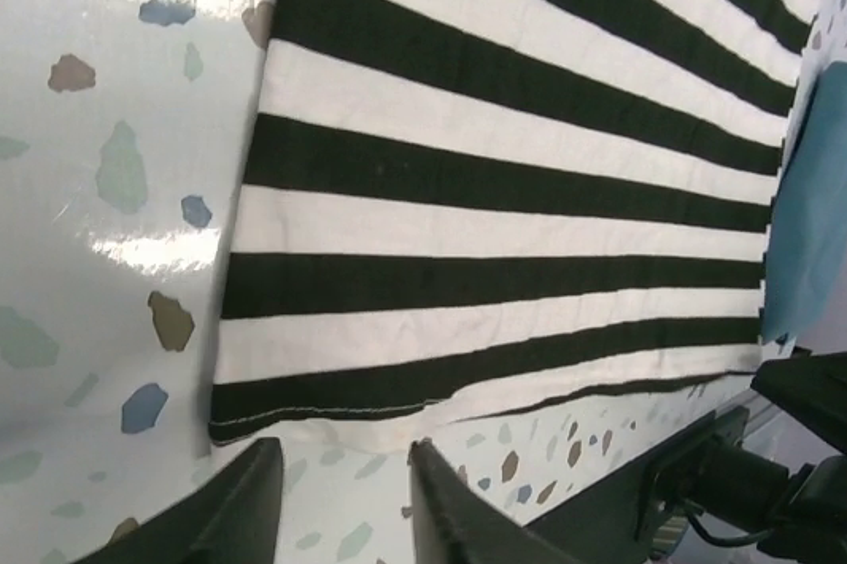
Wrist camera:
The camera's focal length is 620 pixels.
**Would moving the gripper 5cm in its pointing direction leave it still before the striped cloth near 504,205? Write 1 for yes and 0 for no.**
1

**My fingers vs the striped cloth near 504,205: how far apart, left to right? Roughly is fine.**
Right by 6cm

